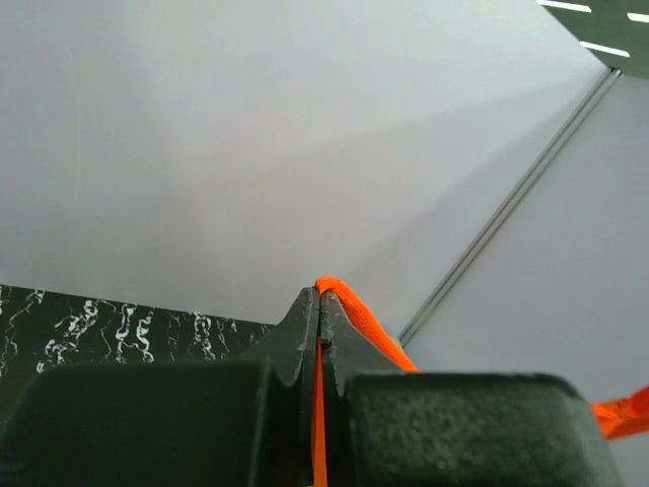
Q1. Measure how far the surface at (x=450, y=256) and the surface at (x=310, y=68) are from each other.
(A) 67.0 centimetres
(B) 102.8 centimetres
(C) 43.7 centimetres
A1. (A) 67.0 centimetres

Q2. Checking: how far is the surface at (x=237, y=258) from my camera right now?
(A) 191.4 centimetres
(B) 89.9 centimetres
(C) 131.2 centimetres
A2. (B) 89.9 centimetres

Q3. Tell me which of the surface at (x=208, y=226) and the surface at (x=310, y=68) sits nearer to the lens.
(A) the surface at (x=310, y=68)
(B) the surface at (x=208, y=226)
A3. (A) the surface at (x=310, y=68)

